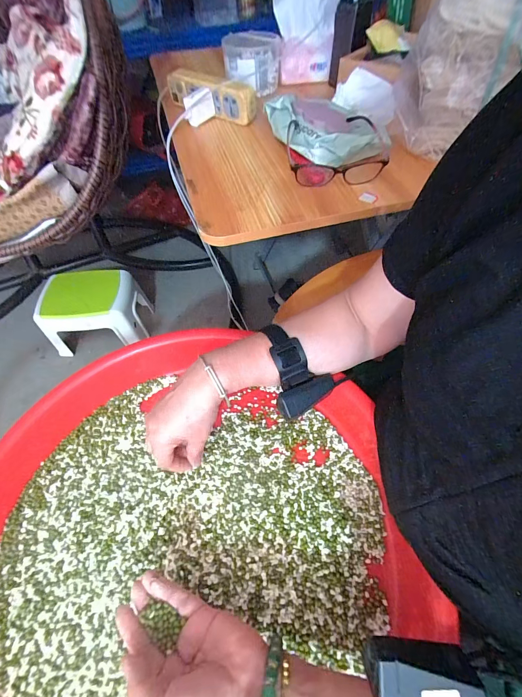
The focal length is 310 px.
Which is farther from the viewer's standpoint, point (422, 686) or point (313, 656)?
point (313, 656)

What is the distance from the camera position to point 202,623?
27.5 cm

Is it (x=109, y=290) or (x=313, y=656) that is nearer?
(x=313, y=656)

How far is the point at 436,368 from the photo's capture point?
8.85 inches

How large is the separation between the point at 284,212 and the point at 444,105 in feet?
0.912

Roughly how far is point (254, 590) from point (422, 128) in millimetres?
662

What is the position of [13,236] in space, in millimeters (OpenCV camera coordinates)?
(-483, -219, 613)

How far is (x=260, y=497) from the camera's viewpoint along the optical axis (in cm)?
37.0

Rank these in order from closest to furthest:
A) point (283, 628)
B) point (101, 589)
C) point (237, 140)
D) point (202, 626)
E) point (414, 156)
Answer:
1. point (202, 626)
2. point (283, 628)
3. point (101, 589)
4. point (414, 156)
5. point (237, 140)

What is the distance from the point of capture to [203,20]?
139.1 centimetres

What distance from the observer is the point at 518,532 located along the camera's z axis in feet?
0.565

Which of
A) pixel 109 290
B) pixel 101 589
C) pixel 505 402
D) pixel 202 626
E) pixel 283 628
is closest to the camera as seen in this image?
pixel 505 402

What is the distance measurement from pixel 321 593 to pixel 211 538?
0.128 meters

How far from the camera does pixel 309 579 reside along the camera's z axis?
1.065 ft

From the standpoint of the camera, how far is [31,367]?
1109 millimetres

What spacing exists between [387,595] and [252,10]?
6.512ft

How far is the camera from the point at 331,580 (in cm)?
32.3

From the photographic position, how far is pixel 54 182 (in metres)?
0.564

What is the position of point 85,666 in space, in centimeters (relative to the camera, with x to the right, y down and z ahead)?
(-17.2, 31.1, 30.7)

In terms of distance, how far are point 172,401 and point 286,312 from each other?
0.973ft

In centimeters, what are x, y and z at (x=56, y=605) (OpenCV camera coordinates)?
(-22.0, 27.6, 33.6)

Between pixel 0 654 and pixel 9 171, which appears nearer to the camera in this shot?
pixel 0 654

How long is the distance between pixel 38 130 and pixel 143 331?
635mm
